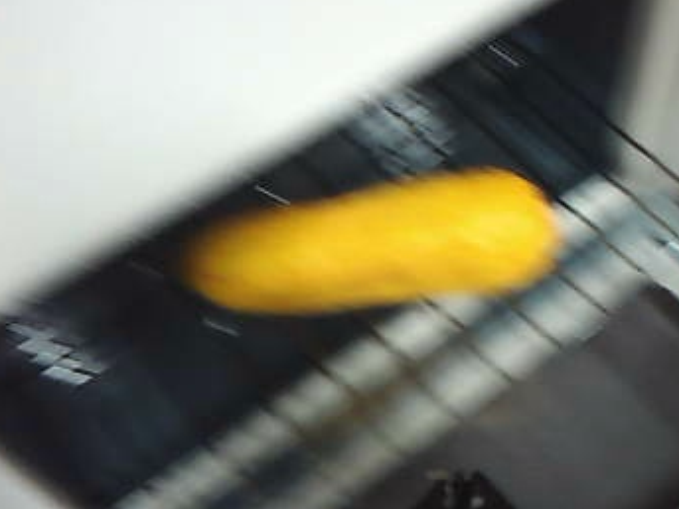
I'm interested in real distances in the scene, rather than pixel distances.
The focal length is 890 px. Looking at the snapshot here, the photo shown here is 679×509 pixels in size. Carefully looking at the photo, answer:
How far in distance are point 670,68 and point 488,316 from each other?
12.4 cm

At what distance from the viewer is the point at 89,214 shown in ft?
0.755

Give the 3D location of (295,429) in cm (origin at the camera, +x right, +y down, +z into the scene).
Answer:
(-1.7, 6.8, 35.0)

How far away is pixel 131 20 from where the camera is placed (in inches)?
10.72

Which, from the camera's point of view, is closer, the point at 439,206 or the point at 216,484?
the point at 439,206

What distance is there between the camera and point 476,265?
0.266m

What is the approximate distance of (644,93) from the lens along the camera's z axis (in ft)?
1.093

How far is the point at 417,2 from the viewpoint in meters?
0.258

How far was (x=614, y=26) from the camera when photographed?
318 millimetres

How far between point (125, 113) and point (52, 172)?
2.5 cm

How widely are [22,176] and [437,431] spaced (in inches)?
8.75

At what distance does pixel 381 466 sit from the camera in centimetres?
39.3

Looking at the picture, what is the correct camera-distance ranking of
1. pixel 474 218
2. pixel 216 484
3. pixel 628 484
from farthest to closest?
pixel 628 484
pixel 216 484
pixel 474 218

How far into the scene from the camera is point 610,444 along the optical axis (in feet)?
1.246

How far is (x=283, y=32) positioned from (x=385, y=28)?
2.9 cm

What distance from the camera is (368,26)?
25.5 cm

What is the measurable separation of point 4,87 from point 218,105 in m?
0.061

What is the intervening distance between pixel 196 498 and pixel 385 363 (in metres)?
0.088

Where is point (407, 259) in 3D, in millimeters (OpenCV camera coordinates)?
(20, 1, 266)

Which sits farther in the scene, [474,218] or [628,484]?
[628,484]

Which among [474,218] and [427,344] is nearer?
[474,218]

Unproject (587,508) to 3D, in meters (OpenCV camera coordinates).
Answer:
(0.105, 0.108, 0.366)

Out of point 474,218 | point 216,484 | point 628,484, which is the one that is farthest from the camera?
point 628,484
